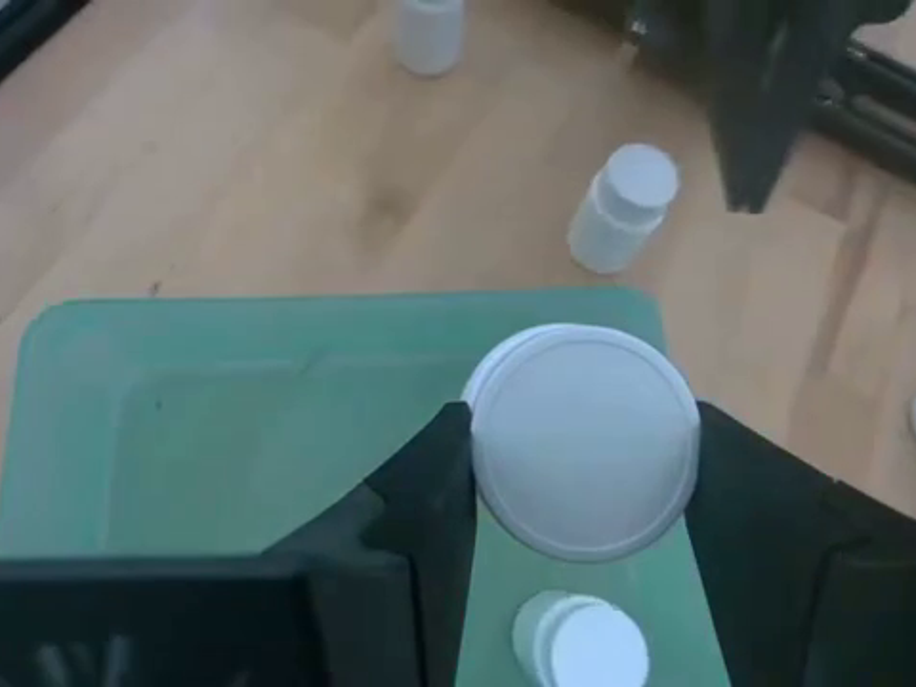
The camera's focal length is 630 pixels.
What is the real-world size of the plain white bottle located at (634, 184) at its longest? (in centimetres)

7.1 cm

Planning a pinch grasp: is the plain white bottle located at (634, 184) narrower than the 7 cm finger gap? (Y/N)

Y

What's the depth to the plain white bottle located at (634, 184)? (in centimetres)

29.1 cm

